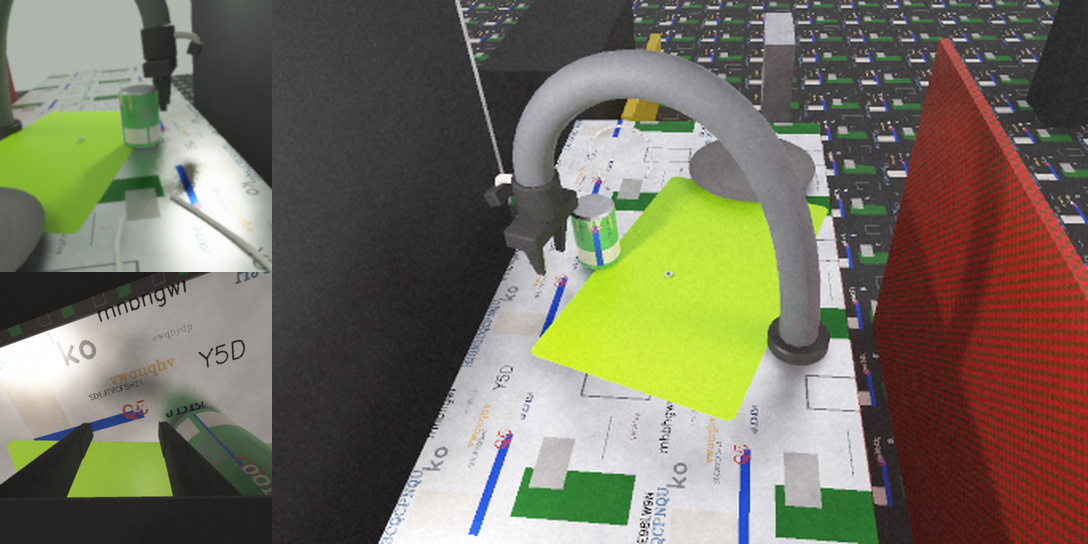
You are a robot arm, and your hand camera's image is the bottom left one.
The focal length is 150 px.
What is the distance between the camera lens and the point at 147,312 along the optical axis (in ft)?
0.43

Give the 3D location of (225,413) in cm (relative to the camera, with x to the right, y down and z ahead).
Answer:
(10.3, 0.6, 17.0)

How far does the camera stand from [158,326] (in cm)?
13.7

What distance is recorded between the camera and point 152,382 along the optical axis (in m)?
0.16

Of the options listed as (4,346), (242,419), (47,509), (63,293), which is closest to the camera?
(47,509)

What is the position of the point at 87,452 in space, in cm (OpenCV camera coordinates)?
(-6.2, 5.7, 18.7)

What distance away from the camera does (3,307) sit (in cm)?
52.3

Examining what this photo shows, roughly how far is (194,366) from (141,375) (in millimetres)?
56

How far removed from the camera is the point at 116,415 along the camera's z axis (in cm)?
16.9

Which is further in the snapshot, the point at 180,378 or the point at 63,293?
the point at 63,293

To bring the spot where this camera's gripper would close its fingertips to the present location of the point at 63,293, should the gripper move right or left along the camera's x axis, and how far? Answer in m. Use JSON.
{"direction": "left", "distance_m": 0.263}

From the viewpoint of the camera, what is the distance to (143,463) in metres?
0.20

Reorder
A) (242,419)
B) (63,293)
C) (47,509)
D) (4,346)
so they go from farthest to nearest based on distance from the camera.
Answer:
(63,293) → (242,419) → (4,346) → (47,509)

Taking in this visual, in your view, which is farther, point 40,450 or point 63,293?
point 63,293

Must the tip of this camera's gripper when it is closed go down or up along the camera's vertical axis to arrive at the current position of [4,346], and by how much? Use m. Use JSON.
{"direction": "up", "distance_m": 0.077}

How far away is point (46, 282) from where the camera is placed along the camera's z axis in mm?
457

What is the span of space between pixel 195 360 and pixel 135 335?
0.07 meters

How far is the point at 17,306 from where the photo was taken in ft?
1.78

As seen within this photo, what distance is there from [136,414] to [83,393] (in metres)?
0.06

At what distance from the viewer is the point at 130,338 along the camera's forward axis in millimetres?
140

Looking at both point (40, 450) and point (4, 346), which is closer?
point (4, 346)

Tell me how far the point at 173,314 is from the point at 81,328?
3.39 inches

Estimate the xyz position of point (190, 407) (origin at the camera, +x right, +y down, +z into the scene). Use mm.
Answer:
(61, -1, 167)

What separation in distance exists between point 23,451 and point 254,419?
11.20 inches

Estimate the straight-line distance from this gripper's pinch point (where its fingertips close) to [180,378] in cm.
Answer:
8.1

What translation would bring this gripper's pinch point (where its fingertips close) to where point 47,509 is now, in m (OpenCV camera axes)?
(-0.013, 0.008, -0.085)

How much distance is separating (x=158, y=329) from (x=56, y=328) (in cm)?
9.5
